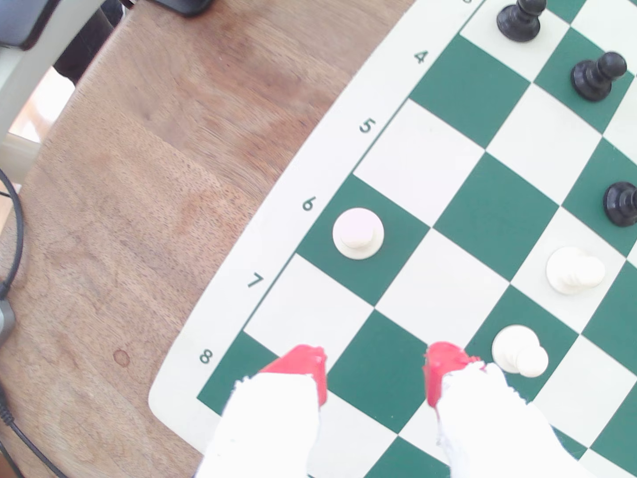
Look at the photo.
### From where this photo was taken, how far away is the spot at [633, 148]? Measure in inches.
7.7 inches

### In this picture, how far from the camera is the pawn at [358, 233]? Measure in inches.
7.8 inches

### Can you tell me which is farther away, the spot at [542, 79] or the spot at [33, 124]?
the spot at [33, 124]

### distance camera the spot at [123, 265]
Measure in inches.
8.6 inches

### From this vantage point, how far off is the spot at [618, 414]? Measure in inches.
7.5 inches

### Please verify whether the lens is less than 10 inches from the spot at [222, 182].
yes

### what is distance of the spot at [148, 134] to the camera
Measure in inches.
8.7 inches

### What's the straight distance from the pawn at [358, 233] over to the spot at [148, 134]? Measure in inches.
4.0 inches

